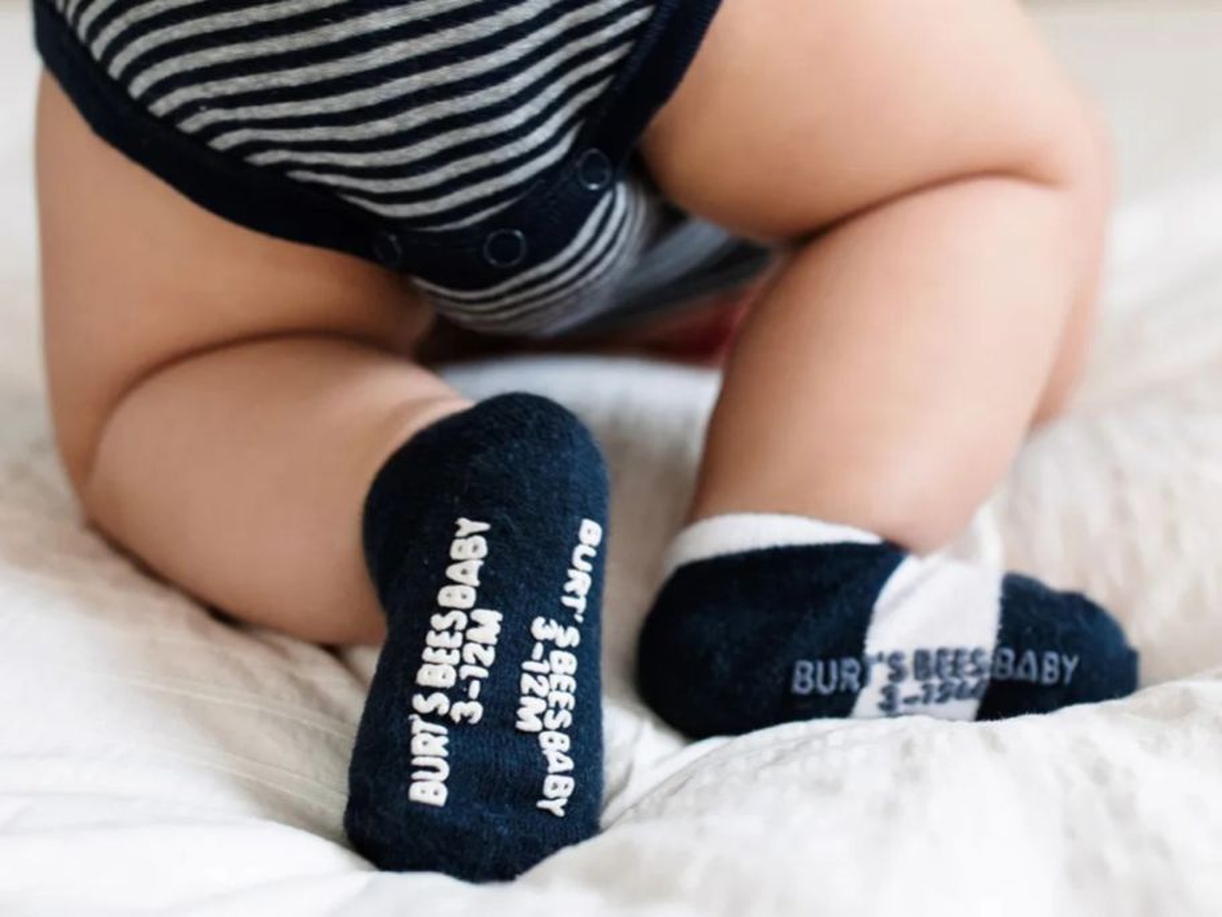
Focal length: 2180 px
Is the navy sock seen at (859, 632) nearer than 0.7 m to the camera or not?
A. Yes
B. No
A
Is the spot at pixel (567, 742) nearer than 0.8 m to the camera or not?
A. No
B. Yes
B
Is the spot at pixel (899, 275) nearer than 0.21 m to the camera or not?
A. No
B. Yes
A
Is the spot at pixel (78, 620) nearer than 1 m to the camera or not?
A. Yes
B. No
A
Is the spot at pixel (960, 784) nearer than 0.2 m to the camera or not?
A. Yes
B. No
B
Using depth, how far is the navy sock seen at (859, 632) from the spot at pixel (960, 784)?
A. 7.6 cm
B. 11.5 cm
A
